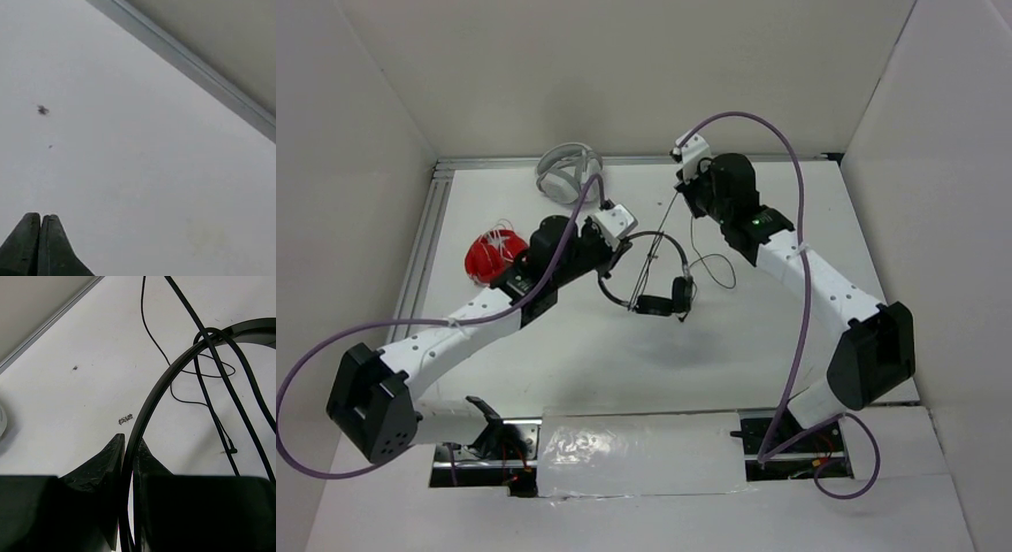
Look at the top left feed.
[request] Give me the direct distance from the spot at x=238, y=157 to the spot at x=111, y=183. Measure in cm. Tell me briefly.
[reply] Somewhere around 15.7 cm.
[request] Judging from the image, how far is the spot at x=190, y=202 from the spot at x=35, y=240? Measure in cm. Tell me briefly.
[reply] The distance is about 37.5 cm.
[request] What distance is there between the spot at x=111, y=74 and the spot at x=149, y=119? Measure in cm. Tell me briefly.
[reply] ~6.3 cm
[request] depth of the spot at x=149, y=119
Measure in cm. Tell me briefly.
[reply] Close to 49.0 cm.
[request] What is the depth value of the spot at x=134, y=217? Measure in cm. Tell me briefly.
[reply] The depth is 44.2 cm.
[request] depth from camera for the spot at x=111, y=183
Measure in cm. Tell me briefly.
[reply] Roughly 44.4 cm.
[request] Find the distance between the spot at x=238, y=157 and the camera. Measure in cm. Tell me briefly.
[reply] Maybe 52.2 cm.
